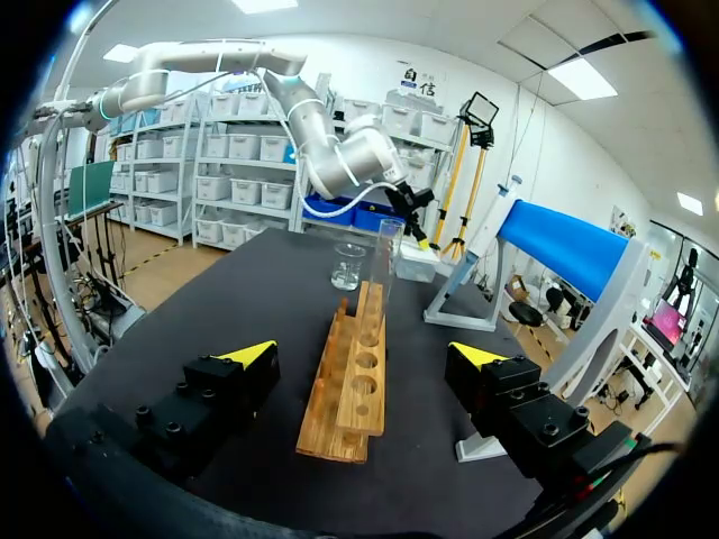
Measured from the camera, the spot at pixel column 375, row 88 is 1.94 meters away.
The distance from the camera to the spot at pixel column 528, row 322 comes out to 1.36 meters.
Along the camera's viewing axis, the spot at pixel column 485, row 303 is 0.56 meters out.
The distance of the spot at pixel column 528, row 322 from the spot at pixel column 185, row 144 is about 3.42 meters.
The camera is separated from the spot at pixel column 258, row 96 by 1.59 meters.
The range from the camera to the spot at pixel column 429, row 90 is 1.92 meters.
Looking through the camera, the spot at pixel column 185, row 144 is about 1.67 meters away.
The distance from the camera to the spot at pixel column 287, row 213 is 1.97 meters.
